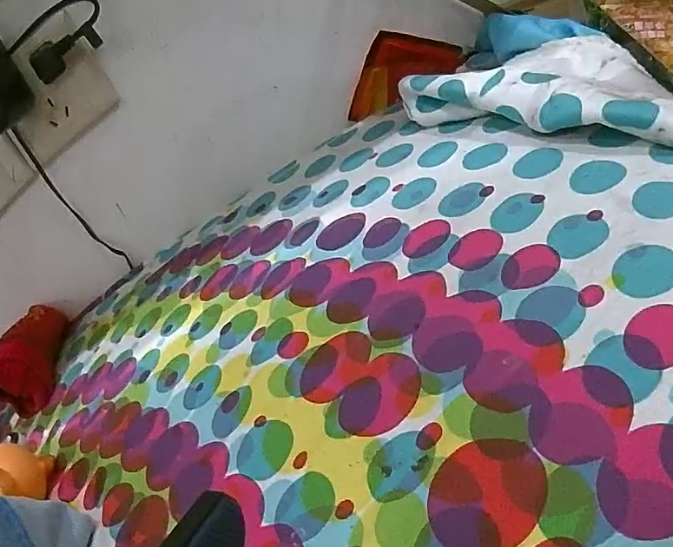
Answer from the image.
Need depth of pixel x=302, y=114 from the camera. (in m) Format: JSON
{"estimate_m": 0.388}
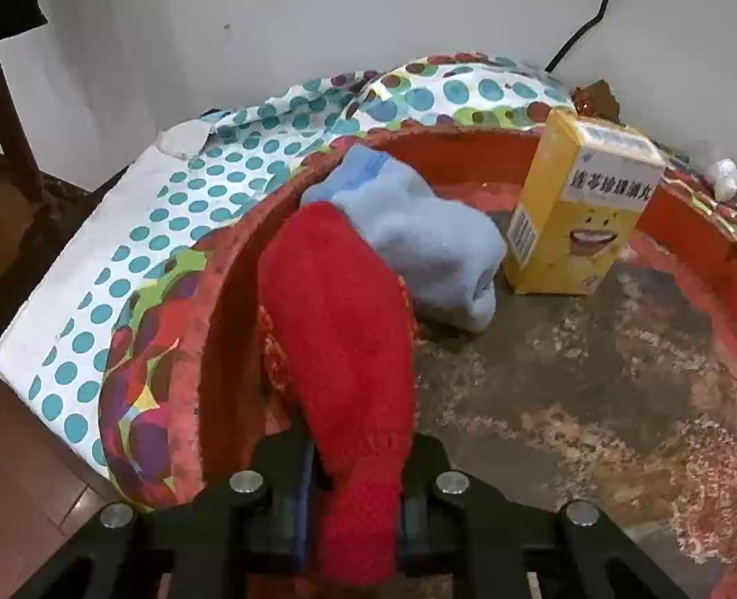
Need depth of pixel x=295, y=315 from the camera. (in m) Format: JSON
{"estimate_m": 0.108}
